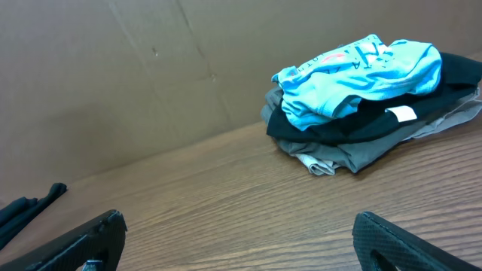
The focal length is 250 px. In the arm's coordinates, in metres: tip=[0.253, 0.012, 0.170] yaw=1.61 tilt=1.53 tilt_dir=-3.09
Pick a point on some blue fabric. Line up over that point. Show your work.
Blue fabric: pixel (369, 71)
Going straight down, the gripper lands: below the picture
Offset right in the picture ≈ 0.173 m
Offset up in the picture ≈ 0.285 m
Picture right, in the arm's axes = (cos(yaw), sin(yaw)) = (cos(1.61), sin(1.61)) = (-0.039, 0.999)
Picture up, in the arm's axes = (-sin(yaw), cos(yaw)) = (-0.999, -0.039)
Move = offset right × picture right + offset up × picture up = 0.173 × (-0.039, 0.999) + 0.285 × (-0.999, -0.039) = (-0.291, 0.162) m
Goal = tip + move = (0.253, 0.012) + (-0.291, 0.162) = (-0.038, 0.174) m
Distance to move = √((-0.291)² + 0.162²) = 0.333 m
Already lined up (within 0.02 m)? 0.333 ≥ 0.02, so no
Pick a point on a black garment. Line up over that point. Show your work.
Black garment: pixel (370, 123)
Going straight down, the gripper lands: below the picture
Offset right in the picture ≈ 0.151 m
Offset up in the picture ≈ 0.248 m
Picture right, in the arm's axes = (cos(yaw), sin(yaw)) = (cos(1.61), sin(1.61)) = (-0.039, 0.999)
Picture up, in the arm's axes = (-sin(yaw), cos(yaw)) = (-0.999, -0.039)
Move = offset right × picture right + offset up × picture up = 0.151 × (-0.039, 0.999) + 0.248 × (-0.999, -0.039) = (-0.254, 0.141) m
Goal = tip + move = (0.253, 0.012) + (-0.254, 0.141) = (-0.001, 0.153) m
Distance to move = √((-0.254)² + 0.141²) = 0.291 m
Already lined up (within 0.02 m)? 0.291 ≥ 0.02, so no
